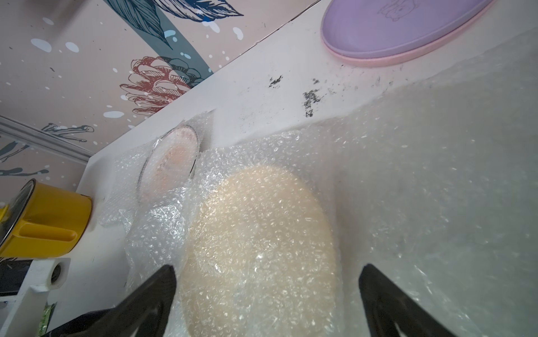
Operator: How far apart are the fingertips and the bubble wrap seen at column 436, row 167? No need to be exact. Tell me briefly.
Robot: The bubble wrap seen at column 436, row 167 sits 7 inches from the gripper's fingertips.
